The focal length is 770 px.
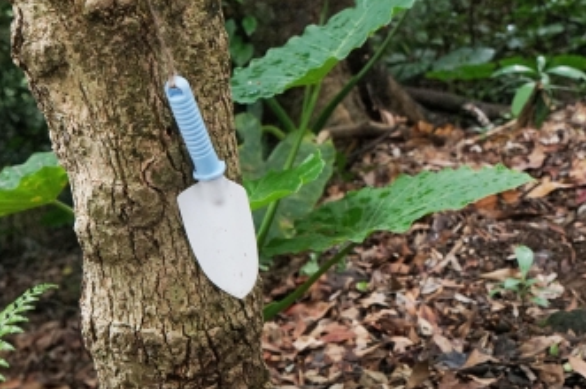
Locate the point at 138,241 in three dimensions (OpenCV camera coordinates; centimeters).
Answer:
(-22, 7, 110)

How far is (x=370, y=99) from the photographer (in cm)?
361

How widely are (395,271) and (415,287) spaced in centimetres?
15

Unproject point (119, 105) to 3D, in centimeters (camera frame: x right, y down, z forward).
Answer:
(-23, -12, 104)

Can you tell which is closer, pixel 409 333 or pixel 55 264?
pixel 409 333

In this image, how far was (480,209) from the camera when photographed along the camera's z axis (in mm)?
2627

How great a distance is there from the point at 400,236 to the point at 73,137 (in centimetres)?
174

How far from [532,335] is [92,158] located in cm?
134

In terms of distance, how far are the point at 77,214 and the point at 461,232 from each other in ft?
5.41

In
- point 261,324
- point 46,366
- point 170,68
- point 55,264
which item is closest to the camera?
point 170,68

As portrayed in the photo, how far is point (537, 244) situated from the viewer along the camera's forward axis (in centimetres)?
239

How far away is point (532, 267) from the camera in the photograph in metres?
2.29

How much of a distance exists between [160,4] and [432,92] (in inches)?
125

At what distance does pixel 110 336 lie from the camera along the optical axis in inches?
46.0

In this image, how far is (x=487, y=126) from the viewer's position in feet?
11.1

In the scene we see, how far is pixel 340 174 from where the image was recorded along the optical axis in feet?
10.3

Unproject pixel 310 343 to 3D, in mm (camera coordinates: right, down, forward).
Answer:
(51, 423, 2170)

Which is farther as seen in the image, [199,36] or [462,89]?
[462,89]

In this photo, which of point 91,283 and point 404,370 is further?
point 404,370

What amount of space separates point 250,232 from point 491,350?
1.04 meters

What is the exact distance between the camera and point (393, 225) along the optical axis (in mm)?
1535

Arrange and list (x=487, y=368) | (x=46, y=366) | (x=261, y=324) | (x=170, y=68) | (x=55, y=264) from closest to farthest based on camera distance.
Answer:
(x=170, y=68)
(x=261, y=324)
(x=487, y=368)
(x=46, y=366)
(x=55, y=264)

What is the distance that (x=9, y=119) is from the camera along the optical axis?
161 inches
